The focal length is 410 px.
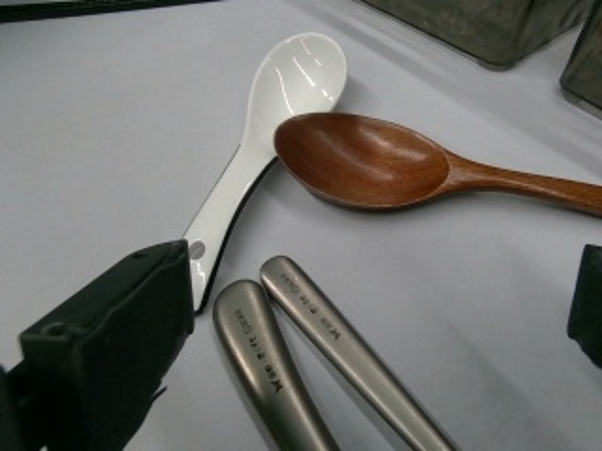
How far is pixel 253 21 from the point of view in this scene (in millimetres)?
248

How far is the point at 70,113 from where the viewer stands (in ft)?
0.70

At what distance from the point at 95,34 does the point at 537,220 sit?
0.27m

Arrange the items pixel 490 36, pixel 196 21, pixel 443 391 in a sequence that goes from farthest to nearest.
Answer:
1. pixel 196 21
2. pixel 490 36
3. pixel 443 391

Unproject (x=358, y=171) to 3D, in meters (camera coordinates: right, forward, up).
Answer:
(0.021, 0.148, 0.020)

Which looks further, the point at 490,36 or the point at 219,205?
the point at 490,36

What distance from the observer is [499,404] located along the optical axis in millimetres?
105

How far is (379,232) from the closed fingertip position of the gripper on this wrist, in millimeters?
35

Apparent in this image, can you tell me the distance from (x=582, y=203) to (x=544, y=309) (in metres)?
0.04

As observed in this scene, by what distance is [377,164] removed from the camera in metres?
0.15

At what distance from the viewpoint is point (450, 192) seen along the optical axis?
0.15 m

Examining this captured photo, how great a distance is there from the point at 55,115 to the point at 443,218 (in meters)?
0.19

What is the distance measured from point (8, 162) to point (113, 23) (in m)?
0.12

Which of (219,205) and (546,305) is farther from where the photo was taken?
(219,205)

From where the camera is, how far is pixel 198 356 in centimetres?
12.7

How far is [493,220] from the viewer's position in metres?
0.14

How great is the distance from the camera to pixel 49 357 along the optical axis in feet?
0.18

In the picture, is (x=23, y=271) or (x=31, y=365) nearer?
(x=31, y=365)

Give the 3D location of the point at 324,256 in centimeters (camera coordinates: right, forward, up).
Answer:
(0.8, 14.2, -1.1)

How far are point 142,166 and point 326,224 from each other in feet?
0.29

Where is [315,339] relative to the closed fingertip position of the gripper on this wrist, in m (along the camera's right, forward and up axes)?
(-0.015, 0.010, -0.027)

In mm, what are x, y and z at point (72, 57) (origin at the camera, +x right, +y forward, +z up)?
(-131, 247, 97)

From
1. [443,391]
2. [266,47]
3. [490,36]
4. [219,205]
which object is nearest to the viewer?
[443,391]

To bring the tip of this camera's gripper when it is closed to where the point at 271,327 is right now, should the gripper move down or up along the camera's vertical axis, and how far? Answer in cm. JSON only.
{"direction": "down", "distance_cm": 2.4}

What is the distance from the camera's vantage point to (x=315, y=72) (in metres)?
0.18

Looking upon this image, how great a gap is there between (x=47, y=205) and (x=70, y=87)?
8.6 centimetres

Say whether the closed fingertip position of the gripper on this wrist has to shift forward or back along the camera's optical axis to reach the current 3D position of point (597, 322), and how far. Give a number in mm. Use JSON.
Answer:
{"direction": "back", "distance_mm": 40}
